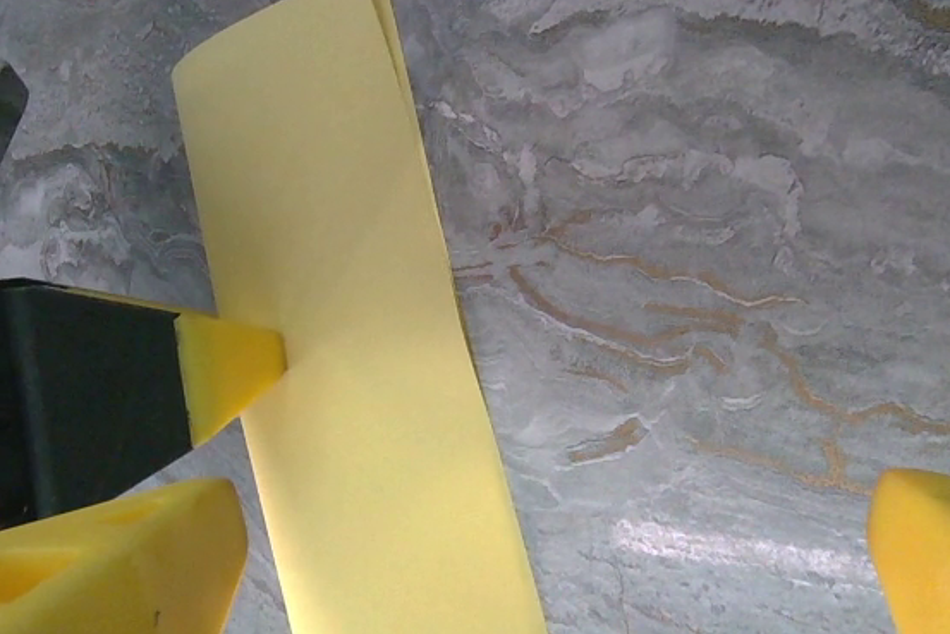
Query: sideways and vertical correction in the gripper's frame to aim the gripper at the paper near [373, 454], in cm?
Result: Left 5.5 centimeters; down 7.2 centimeters
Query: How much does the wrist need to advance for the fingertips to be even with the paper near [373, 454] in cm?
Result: 9.1 centimeters
